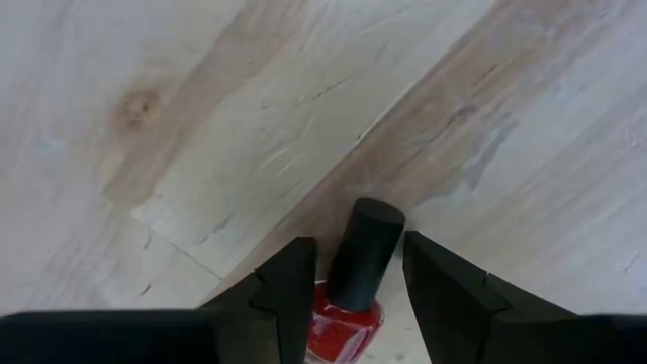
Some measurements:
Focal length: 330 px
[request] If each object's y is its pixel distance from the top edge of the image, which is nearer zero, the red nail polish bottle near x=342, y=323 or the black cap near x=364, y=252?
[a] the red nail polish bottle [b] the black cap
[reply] [b]
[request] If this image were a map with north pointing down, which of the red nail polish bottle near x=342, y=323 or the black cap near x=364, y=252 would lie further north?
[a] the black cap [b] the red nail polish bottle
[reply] [b]
